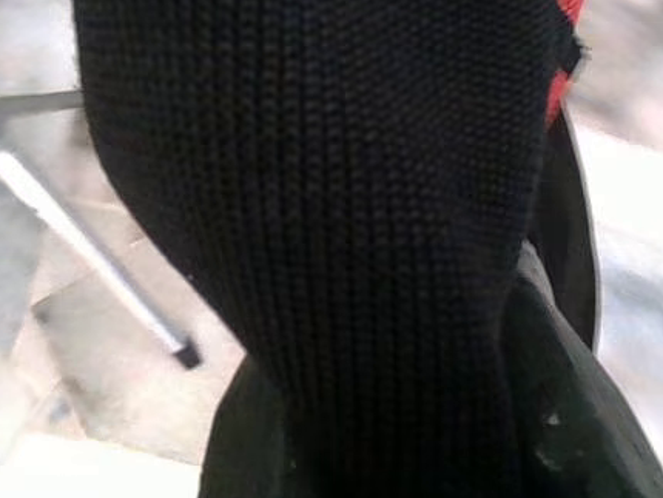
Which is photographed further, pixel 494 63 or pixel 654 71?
pixel 654 71

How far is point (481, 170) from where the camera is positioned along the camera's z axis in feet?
0.20

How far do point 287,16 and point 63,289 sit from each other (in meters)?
0.92

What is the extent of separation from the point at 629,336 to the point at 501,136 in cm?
76.1

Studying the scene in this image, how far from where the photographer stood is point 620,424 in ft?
0.20

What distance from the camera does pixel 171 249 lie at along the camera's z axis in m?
0.07

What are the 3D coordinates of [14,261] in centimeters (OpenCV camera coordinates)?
(-46.1, 1.8, 92.5)

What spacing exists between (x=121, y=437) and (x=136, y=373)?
79mm

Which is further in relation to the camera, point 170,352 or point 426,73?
point 170,352

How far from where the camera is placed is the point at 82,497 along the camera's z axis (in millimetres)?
801

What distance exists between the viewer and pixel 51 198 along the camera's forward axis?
0.67 meters

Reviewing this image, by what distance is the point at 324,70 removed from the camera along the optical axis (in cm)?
5.5

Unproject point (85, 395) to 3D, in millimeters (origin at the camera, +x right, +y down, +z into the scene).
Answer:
(-323, 193, 842)

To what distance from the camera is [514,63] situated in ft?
0.20

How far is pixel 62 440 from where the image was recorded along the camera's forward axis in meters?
0.83

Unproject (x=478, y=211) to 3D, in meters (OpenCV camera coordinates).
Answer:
(0.015, -0.004, 0.061)

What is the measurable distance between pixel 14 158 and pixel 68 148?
0.34m

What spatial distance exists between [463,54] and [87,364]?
2.891 ft

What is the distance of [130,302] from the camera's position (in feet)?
2.47

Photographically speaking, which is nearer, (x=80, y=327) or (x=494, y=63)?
(x=494, y=63)
